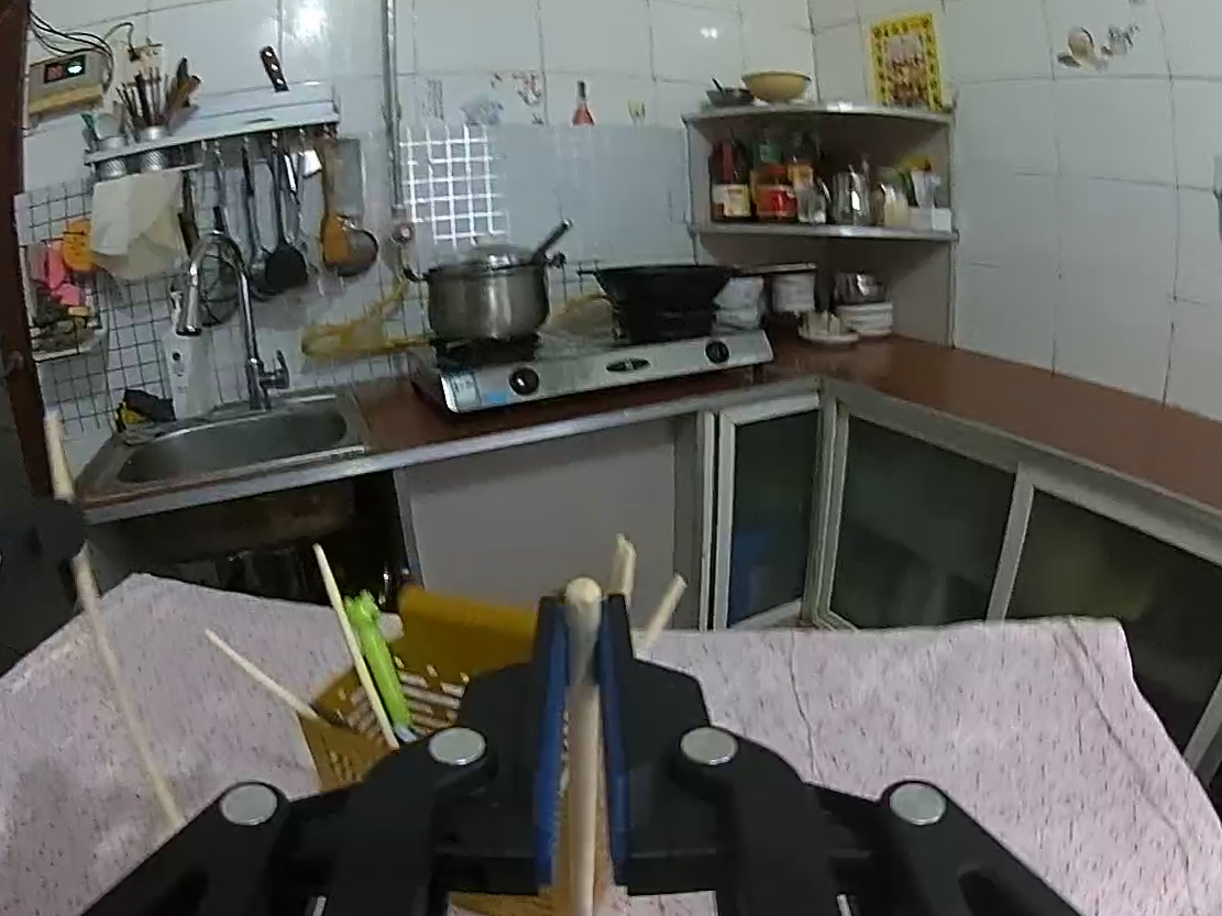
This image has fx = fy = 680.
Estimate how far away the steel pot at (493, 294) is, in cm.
133.1
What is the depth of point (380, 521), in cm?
119.7
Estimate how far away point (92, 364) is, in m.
1.303
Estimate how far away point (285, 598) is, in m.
1.331
